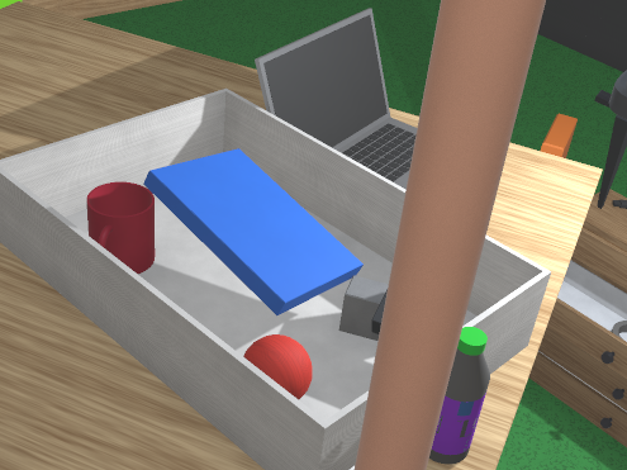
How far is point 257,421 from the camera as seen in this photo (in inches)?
36.24

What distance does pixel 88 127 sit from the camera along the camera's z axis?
59.59 inches

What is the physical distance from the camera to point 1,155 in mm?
1413

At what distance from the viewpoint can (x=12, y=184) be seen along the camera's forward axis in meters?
1.14

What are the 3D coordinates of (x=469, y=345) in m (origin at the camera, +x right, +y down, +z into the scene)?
(0.157, 0.111, 0.899)

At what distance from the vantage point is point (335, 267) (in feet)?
3.63

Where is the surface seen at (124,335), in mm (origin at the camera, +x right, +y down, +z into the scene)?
(-222, 118, 1064)

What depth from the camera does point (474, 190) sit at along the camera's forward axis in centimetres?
49.2

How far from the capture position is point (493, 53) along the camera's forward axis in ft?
1.47

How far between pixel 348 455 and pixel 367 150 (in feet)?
2.35

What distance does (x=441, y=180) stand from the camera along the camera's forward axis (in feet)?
1.61

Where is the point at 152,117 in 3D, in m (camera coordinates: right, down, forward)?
(-0.233, -0.171, 1.321)

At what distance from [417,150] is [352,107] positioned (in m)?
1.05

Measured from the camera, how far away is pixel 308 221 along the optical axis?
3.799 feet
